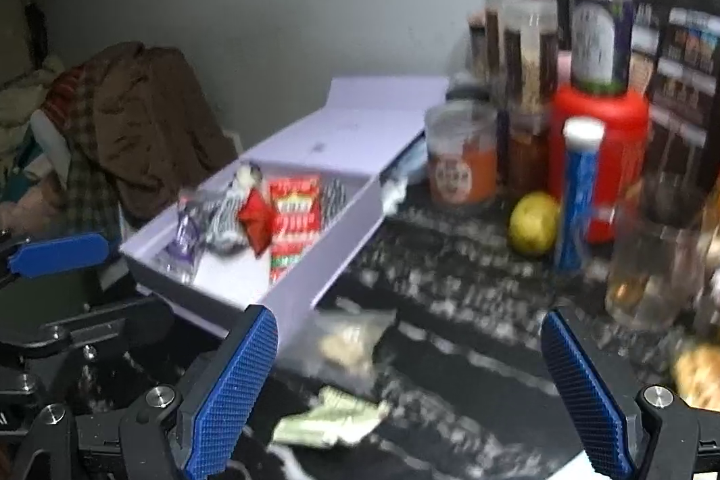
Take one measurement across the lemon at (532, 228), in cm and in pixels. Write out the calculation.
Real size ≈ 6.4 cm
Edge pixels: (529, 255), (537, 192)
Size in the image = √((537 − 529)² + (255 − 192)²) = 64 px
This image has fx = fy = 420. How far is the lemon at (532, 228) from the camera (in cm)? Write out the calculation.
Depth = focal length × real size / size in the image = 420 × 6.4 / 64 = 42.0 cm
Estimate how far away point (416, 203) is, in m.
0.516
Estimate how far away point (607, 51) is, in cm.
32.3
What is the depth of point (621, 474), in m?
0.059
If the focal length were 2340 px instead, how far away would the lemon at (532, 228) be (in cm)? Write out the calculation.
Depth = focal length × real size / size in the image = 2340 × 6.4 / 64 = 234.0 cm
